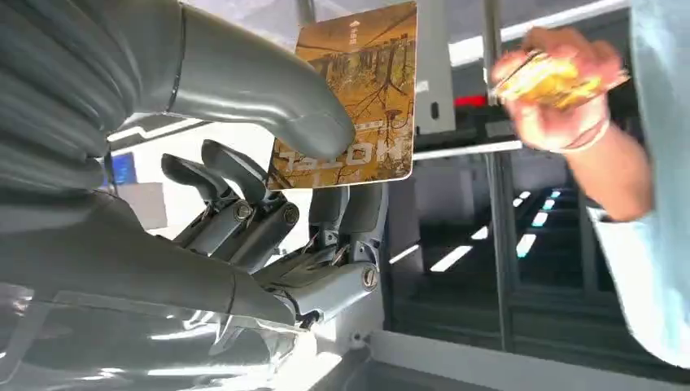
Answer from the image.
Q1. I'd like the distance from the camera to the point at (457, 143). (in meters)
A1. 0.95 m or so.

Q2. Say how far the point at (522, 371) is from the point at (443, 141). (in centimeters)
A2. The distance is about 305 cm.

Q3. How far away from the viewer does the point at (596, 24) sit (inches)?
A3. The camera is 109 in from the point at (596, 24).

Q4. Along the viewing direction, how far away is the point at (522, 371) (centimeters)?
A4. The point at (522, 371) sits about 312 cm away.

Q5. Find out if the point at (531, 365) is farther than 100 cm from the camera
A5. Yes

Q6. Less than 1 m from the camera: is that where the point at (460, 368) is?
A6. No

